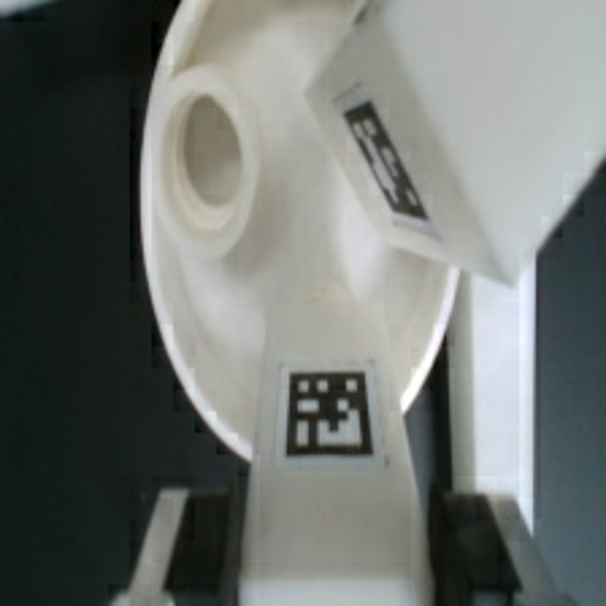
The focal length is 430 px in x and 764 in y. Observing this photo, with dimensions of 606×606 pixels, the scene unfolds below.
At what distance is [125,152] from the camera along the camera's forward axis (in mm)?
158

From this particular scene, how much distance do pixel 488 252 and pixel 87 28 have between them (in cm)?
14.1

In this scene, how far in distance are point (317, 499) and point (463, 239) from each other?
0.038 m

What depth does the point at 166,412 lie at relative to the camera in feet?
0.585

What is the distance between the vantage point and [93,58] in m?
0.152

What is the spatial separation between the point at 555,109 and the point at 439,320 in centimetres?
7.5

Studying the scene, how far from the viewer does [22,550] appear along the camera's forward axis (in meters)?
0.192

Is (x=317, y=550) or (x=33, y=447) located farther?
(x=33, y=447)

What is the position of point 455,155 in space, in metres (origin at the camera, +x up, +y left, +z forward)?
(0.013, -0.024, 0.068)

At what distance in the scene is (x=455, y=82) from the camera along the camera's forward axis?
0.217 ft

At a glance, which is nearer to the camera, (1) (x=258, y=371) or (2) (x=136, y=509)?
(1) (x=258, y=371)

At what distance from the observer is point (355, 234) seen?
156mm

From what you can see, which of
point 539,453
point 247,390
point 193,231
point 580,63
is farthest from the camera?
point 539,453

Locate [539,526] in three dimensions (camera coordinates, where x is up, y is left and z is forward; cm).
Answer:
(-5.6, -10.2, 18.8)

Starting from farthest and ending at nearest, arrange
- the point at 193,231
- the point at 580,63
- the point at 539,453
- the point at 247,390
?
1. the point at 539,453
2. the point at 247,390
3. the point at 193,231
4. the point at 580,63

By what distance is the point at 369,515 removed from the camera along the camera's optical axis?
0.078 m

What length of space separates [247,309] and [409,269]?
6.1cm

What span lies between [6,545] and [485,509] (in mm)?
206

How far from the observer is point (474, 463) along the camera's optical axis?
150 millimetres

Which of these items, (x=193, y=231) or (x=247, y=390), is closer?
(x=193, y=231)

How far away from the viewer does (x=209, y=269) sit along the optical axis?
0.157m

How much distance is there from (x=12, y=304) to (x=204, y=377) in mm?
85

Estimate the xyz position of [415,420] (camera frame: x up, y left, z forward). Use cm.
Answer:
(-2.9, -4.5, 17.9)
